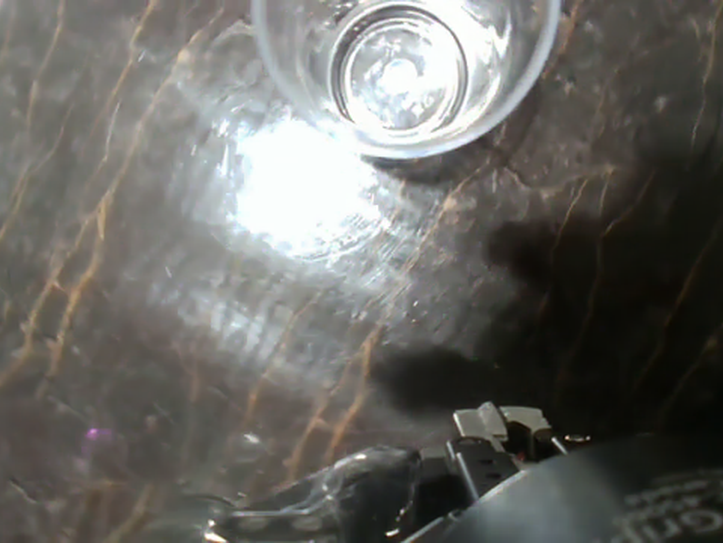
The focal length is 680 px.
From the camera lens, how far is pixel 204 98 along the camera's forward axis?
336mm

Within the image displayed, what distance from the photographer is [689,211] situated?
0.331m

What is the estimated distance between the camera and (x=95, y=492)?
35.4cm

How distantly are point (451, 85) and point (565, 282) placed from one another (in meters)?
0.112

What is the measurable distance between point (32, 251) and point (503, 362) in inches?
9.50

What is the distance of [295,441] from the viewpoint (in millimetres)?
348

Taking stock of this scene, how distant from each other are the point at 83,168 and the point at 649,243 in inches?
11.06

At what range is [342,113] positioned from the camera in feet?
1.076

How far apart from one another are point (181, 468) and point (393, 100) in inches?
8.39

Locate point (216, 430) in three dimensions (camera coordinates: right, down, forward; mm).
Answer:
(-74, 81, 349)

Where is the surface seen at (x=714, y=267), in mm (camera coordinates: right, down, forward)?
(174, -2, 333)

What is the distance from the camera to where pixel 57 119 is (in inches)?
13.34

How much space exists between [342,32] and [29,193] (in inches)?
6.79

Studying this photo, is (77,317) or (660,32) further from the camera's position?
(77,317)

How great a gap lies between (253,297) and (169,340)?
0.048 metres

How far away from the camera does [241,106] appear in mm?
335

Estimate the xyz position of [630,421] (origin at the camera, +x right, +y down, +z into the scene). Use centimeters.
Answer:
(13.6, 7.6, 34.1)

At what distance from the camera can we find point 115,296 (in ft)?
1.132

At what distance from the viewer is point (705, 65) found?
326 millimetres
